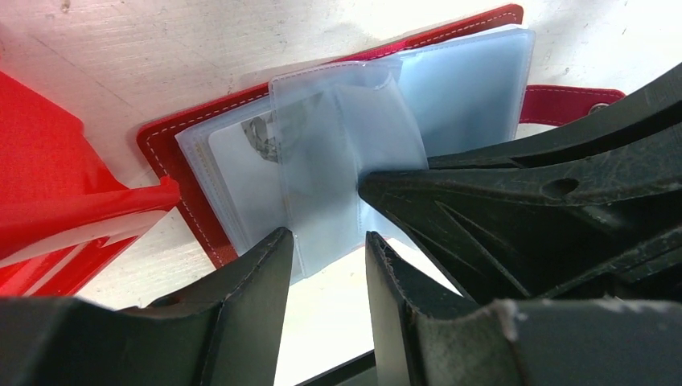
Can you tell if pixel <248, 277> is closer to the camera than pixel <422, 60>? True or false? True
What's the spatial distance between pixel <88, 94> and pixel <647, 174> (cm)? 15.5
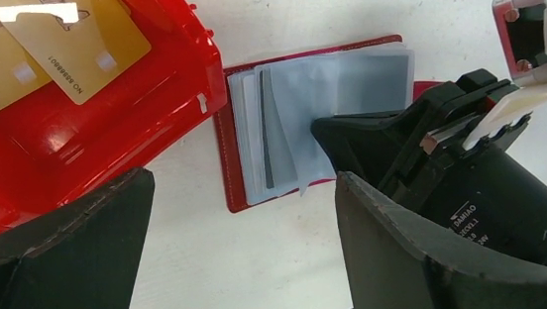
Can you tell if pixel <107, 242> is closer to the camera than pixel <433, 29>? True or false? True
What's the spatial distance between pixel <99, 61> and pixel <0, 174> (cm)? 8.1
